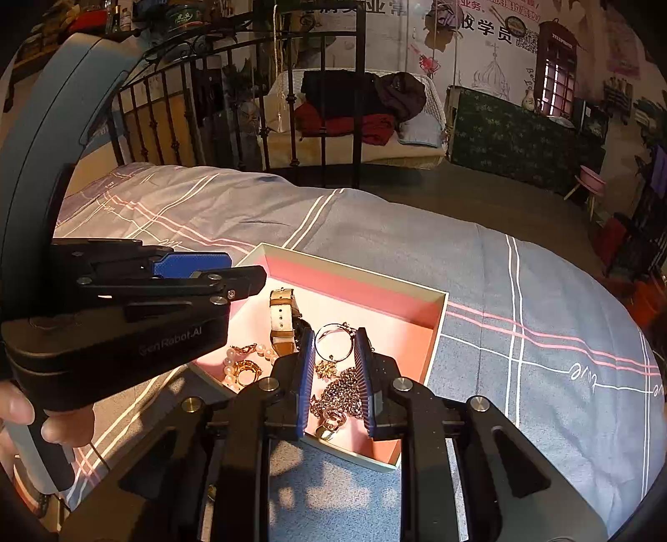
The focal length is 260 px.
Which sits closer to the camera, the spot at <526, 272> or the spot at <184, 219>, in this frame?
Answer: spot at <526, 272>
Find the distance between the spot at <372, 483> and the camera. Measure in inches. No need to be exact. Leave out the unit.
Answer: 5
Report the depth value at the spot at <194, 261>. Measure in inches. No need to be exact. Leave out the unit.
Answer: 6
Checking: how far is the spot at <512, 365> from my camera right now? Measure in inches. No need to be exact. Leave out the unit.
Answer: 8
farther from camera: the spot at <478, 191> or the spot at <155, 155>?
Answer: spot at <478, 191>
